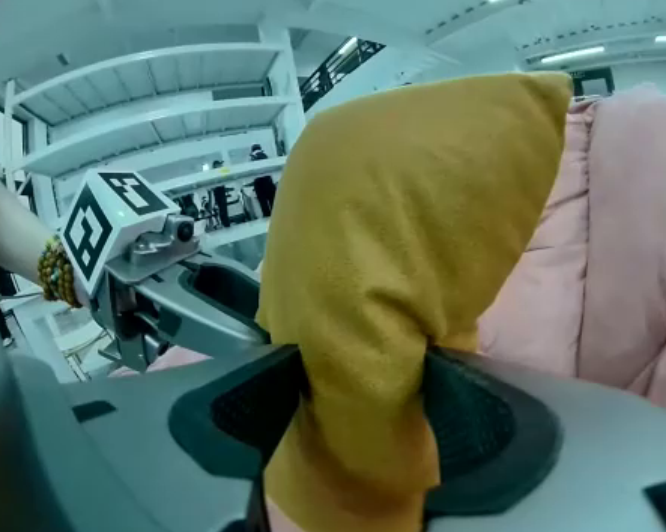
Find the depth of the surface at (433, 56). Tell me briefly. 263 centimetres from the camera.
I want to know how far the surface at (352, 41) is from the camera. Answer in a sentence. The camera is 346 centimetres from the surface at (352, 41).
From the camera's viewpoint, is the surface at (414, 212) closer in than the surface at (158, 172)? Yes.
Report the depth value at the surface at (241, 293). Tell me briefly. Around 22 centimetres.
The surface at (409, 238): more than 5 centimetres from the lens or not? Yes.
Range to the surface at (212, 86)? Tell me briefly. 155 centimetres from the camera.
